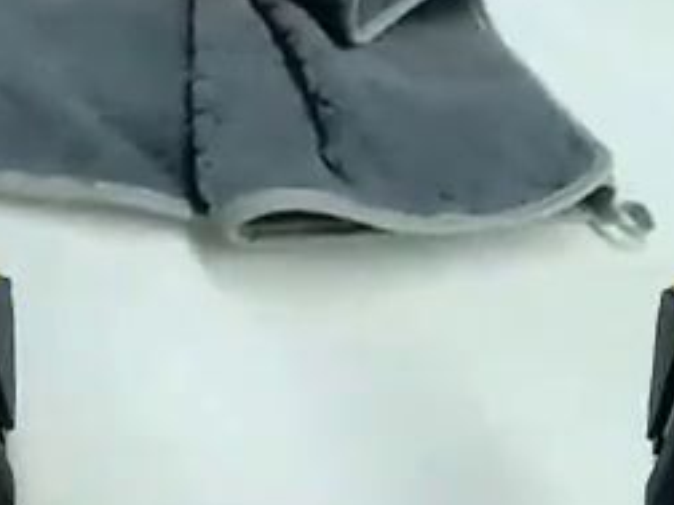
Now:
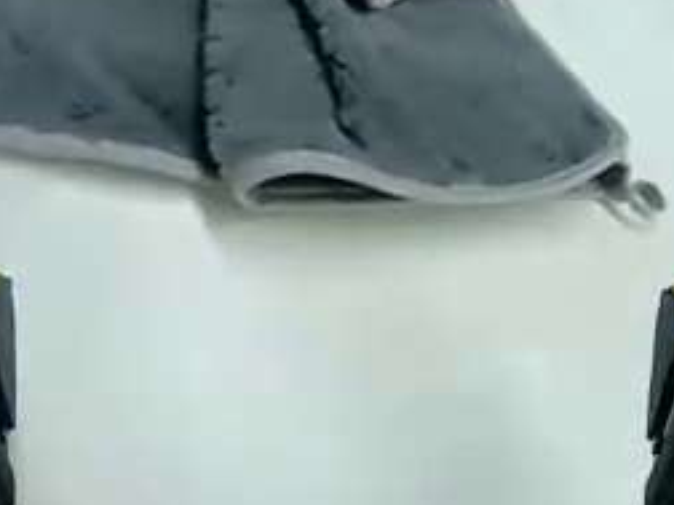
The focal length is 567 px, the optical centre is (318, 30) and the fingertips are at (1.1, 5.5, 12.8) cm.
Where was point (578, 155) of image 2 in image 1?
[564, 180]
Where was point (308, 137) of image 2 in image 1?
[295, 174]
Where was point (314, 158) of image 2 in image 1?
[301, 195]
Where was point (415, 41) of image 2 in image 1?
[399, 75]
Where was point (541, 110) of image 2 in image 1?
[526, 138]
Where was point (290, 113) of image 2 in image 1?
[276, 151]
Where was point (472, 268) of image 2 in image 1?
[459, 295]
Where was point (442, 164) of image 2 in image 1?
[428, 195]
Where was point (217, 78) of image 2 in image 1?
[206, 118]
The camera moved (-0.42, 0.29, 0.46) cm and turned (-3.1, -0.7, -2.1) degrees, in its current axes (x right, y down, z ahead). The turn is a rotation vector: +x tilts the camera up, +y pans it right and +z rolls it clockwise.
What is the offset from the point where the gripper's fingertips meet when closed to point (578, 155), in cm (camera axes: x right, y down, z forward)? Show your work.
Same point in image 1: (564, 180)
Lens distortion: too large to triangulate
Estimated depth ≈ 20.2 cm
Right of the camera ≈ 10.2 cm
Down from the camera ≈ 4.9 cm
From the fingertips = (right, down, depth) - fingertips = (10.2, 4.9, 20.2) - (1.1, 5.5, 12.8) = (9.1, -0.6, 7.4) cm
Between the fingers? no
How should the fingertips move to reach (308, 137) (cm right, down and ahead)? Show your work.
Same point in image 1: (295, 174)
Lens distortion: too large to triangulate
Estimated depth ≈ 17.3 cm
Right of the camera = (x - centre x) · depth / focal length = (308 - 318) · 17.3 / 567 = -0.3 cm
Down from the camera = (y - centre y) · depth / focal length = (137 - 30) · 17.3 / 567 = 3.3 cm
From the fingertips = (right, down, depth) - fingertips = (-0.3, 3.3, 17.3) - (1.1, 5.5, 12.8) = (-1.4, -2.2, 4.5) cm
Between the fingers? no
